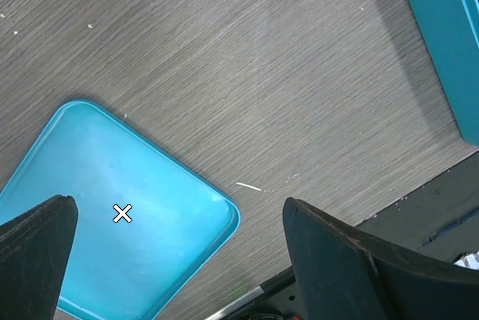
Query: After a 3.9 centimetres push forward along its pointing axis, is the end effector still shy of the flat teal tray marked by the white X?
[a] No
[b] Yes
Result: [b]
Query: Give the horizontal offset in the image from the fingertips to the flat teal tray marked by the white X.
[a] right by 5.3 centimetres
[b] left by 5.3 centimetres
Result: [b]
